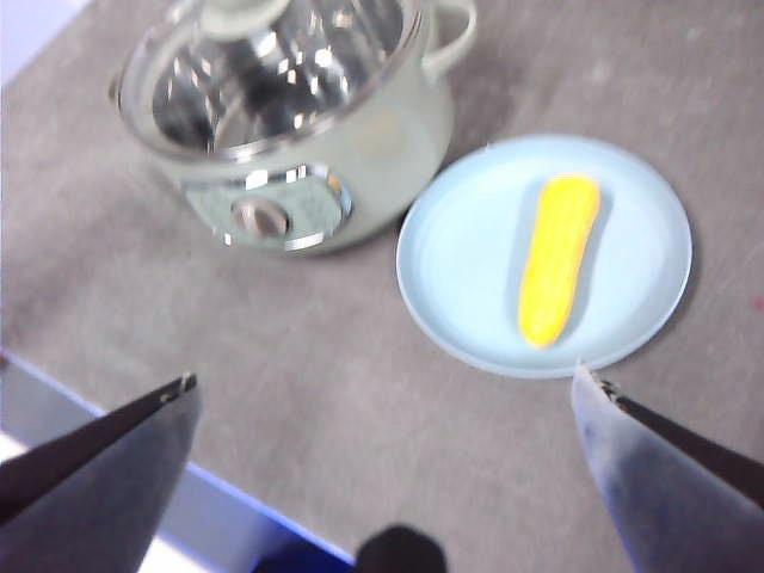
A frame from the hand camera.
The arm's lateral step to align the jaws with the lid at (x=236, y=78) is 13.7 centimeters to the left.
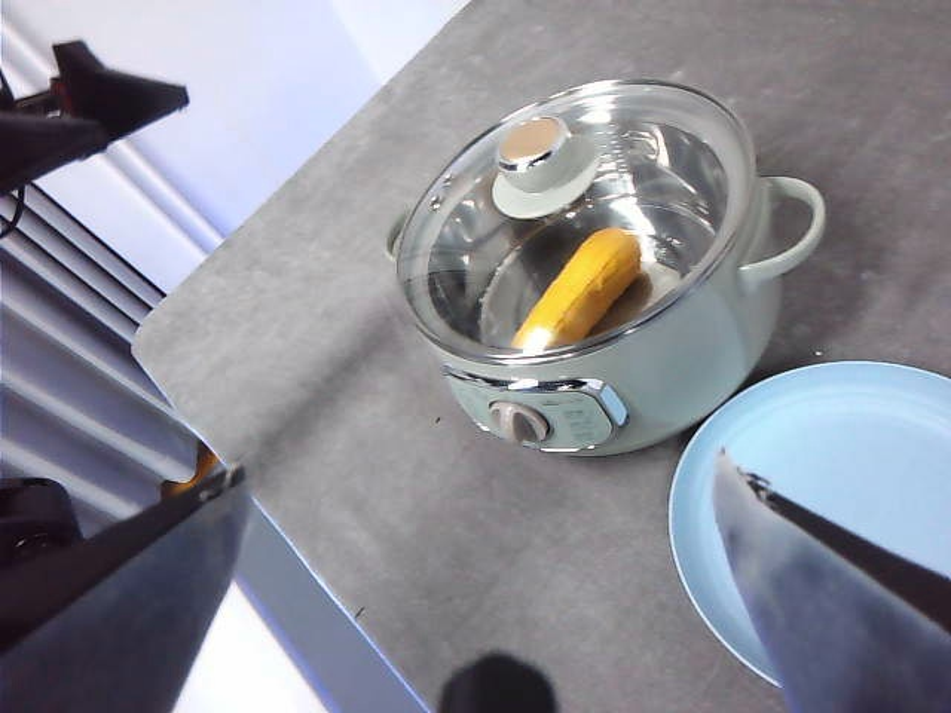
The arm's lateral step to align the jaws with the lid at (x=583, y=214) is 7.6 centimeters to the right.
